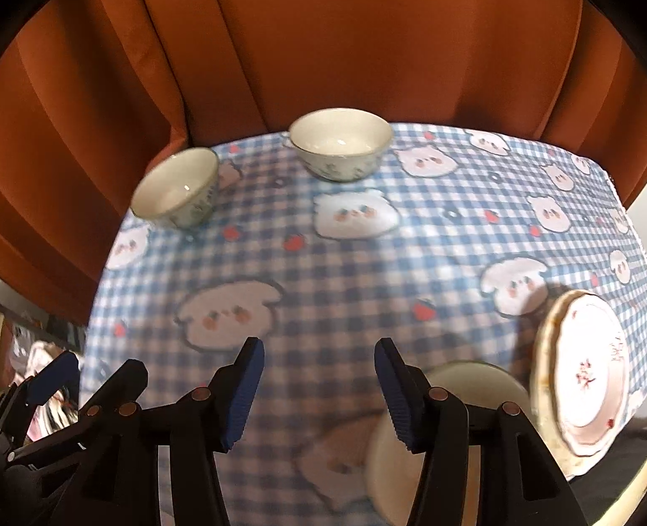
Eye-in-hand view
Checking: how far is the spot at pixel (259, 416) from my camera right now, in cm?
approx. 19.0 centimeters
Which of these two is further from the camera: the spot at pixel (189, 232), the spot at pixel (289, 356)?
the spot at pixel (189, 232)
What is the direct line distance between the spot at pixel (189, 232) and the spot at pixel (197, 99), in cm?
approx. 21.1 centimeters
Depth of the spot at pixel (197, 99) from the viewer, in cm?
approx. 30.2 centimeters
